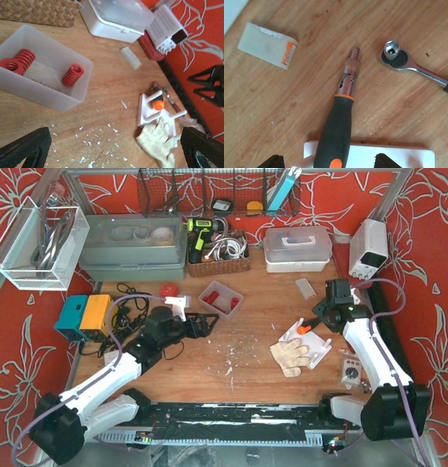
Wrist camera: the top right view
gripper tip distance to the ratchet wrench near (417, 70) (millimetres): 165
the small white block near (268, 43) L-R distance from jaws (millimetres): 97 to the left
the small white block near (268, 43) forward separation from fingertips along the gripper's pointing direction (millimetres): 204
